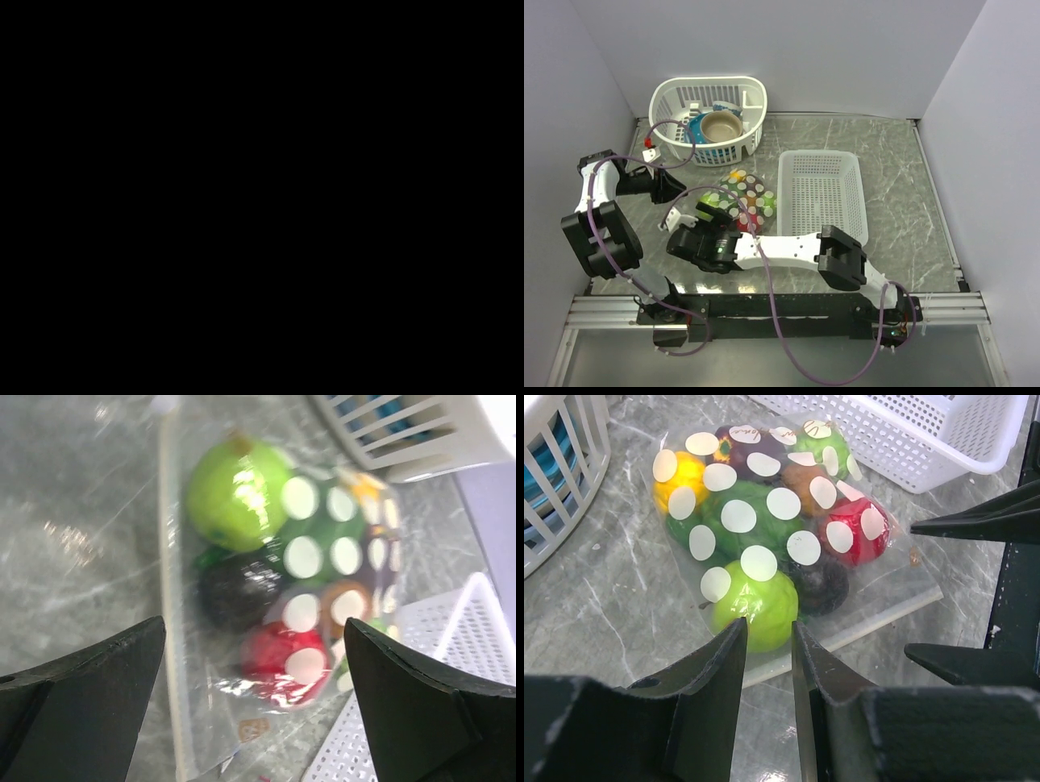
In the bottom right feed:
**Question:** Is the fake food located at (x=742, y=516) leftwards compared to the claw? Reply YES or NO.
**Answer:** YES

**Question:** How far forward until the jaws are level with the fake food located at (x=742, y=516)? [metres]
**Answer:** About 0.126 m

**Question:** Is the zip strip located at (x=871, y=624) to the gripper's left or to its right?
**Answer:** Right

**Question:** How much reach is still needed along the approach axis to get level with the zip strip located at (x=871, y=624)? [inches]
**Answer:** About 4.4 in

